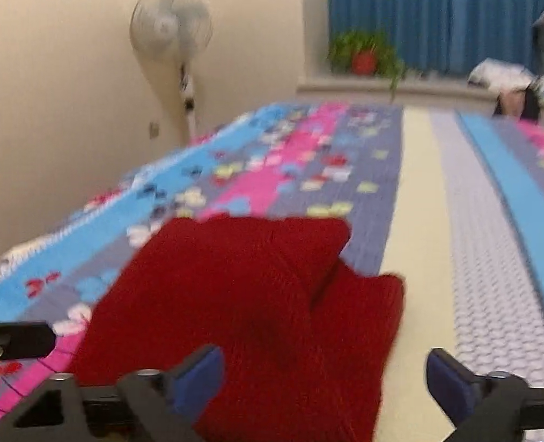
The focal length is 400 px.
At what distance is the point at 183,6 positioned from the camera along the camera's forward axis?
1735 millimetres

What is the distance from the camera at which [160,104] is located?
2.177 m

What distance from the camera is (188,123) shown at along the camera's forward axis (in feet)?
7.049

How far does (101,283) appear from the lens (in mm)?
500

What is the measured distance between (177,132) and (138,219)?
177.6 centimetres

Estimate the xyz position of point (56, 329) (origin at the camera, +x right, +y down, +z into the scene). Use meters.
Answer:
(-0.257, 0.118, 0.411)

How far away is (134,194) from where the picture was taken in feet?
2.574

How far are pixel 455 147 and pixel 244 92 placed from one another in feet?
4.706

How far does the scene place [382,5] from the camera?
226.6 cm

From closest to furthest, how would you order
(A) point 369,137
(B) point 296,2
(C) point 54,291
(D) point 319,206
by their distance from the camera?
1. (C) point 54,291
2. (D) point 319,206
3. (A) point 369,137
4. (B) point 296,2

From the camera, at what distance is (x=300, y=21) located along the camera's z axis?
1914mm

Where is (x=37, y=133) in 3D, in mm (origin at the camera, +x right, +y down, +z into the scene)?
(-978, -375, 1437)

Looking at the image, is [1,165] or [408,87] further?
[408,87]

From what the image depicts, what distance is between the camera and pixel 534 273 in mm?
430

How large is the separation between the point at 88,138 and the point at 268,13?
43.19 inches

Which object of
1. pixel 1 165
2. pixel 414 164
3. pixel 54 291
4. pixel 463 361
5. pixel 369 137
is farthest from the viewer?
pixel 1 165

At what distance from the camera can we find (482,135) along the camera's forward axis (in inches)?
43.33

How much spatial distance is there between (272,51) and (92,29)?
3.084 feet

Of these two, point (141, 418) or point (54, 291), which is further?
point (54, 291)

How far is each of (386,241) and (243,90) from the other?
70.52 inches

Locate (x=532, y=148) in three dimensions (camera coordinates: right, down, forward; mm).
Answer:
(744, -229, 981)

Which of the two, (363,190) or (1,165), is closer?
(363,190)

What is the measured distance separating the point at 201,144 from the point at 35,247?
59.3cm
